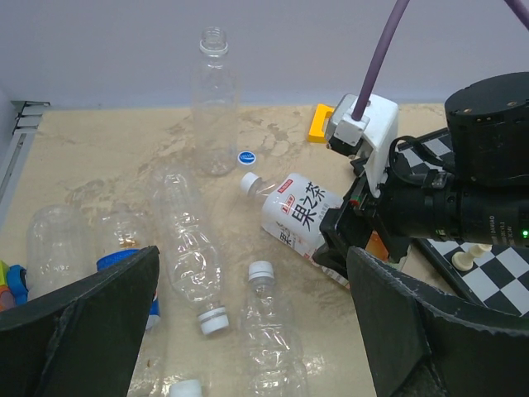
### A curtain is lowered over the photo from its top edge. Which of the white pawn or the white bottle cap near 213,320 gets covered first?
the white pawn

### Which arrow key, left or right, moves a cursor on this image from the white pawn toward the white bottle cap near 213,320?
left

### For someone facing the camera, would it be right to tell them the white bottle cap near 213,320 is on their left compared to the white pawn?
no

